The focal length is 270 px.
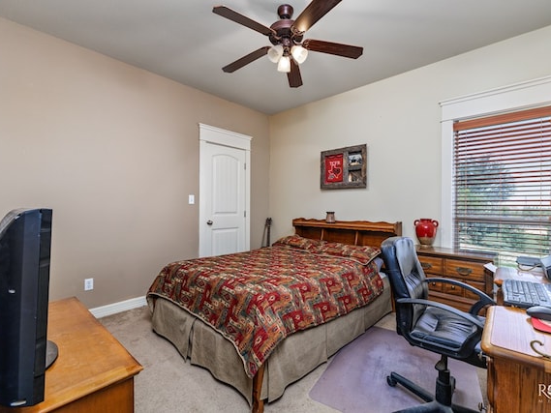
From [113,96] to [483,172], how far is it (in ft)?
13.1

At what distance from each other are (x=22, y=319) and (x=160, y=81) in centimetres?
335

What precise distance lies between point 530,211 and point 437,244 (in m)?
0.84

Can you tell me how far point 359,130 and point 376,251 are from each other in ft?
5.47

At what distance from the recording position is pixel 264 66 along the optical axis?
3.10 metres

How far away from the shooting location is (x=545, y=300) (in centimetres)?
108

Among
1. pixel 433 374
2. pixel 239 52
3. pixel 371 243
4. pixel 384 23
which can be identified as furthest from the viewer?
pixel 371 243

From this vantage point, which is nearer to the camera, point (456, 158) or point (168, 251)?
point (456, 158)

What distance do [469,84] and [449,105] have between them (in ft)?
0.81

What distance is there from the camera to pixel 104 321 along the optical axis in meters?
2.83

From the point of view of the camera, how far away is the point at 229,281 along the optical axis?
199 cm

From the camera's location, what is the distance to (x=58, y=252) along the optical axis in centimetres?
269

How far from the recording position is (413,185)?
3149mm

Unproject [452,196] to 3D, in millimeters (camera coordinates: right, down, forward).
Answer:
(1903, -103, 2891)

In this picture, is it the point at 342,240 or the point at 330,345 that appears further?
the point at 342,240

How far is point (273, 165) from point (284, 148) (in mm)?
364

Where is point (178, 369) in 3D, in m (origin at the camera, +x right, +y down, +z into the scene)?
(-0.70, 1.19, 2.00)

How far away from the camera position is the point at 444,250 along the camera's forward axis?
2.77 meters

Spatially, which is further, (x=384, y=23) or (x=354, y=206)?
(x=354, y=206)

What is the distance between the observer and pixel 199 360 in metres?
1.99

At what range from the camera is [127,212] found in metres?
3.14

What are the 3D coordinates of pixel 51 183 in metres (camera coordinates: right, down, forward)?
(-2.13, -0.22, 2.65)

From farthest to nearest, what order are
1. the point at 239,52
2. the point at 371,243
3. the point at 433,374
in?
the point at 371,243 > the point at 239,52 > the point at 433,374
